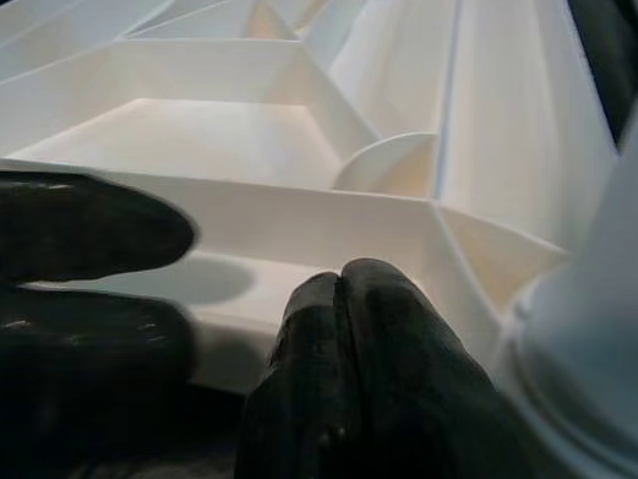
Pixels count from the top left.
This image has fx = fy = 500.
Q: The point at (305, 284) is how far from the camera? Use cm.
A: 8.7 cm
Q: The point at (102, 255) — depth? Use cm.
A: 11.5 cm
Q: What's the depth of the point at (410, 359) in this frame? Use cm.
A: 6.4 cm
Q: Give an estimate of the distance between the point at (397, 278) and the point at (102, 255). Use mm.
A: 72 mm
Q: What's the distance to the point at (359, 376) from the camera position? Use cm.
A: 6.7 cm
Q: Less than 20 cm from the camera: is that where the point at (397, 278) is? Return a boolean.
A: True
